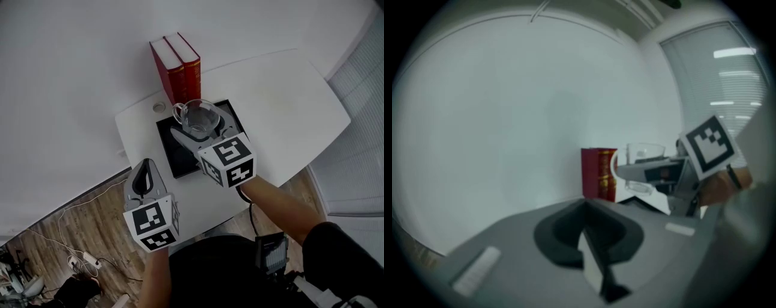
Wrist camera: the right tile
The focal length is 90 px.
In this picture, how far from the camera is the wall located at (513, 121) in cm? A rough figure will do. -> 32
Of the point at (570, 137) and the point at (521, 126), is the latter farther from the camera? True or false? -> False
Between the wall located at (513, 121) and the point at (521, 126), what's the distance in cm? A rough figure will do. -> 5
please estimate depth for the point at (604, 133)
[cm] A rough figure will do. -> 52
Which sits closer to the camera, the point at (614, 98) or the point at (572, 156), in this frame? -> point at (572, 156)
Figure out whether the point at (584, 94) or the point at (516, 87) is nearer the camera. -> point at (516, 87)
